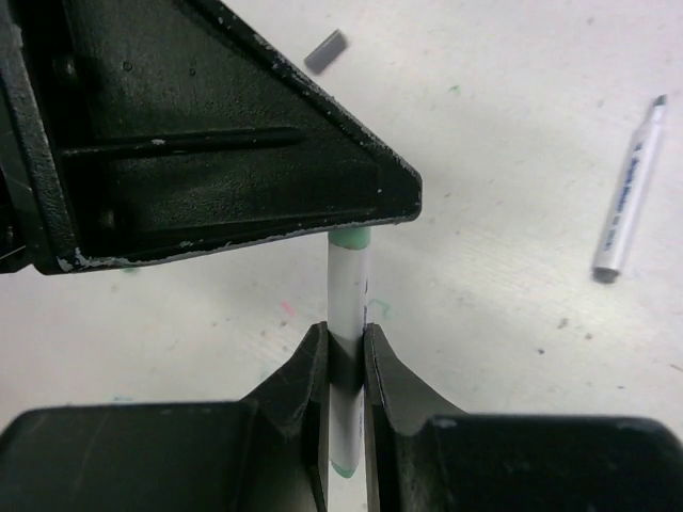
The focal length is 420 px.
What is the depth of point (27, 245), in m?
0.082
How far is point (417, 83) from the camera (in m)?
0.275
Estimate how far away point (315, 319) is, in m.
0.273
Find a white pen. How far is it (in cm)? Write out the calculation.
Position in the image: (620, 226)
Opposite edges: (603, 280), (660, 96)
Span in pixels = sqrt((660 - 603)^2 + (280 - 96)^2) = 193 px
Real span ≈ 11.2 cm
Depth = focal length * real span / span in pixels = 420 * 11.2 / 193 = 24.4 cm
